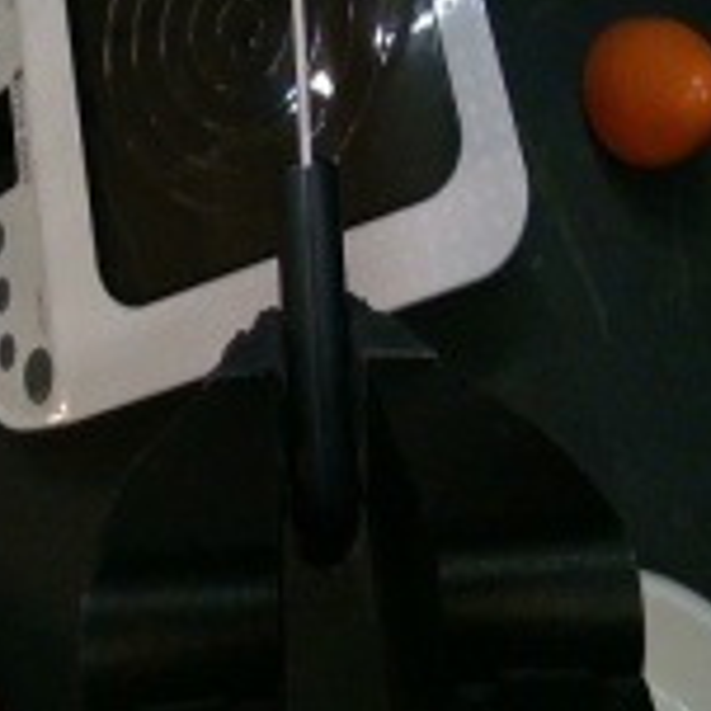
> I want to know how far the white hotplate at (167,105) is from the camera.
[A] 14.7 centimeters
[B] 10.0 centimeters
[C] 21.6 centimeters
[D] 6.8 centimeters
[C] 21.6 centimeters
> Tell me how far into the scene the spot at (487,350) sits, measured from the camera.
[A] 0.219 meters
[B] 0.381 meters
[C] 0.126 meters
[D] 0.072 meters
[A] 0.219 meters
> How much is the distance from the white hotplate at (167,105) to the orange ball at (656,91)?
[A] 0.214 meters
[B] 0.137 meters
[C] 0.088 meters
[B] 0.137 meters
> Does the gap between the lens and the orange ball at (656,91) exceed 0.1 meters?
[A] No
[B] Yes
[B] Yes
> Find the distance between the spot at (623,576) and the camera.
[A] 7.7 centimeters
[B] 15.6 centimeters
[A] 7.7 centimeters
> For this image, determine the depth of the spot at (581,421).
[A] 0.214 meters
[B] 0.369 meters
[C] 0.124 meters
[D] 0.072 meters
[A] 0.214 meters
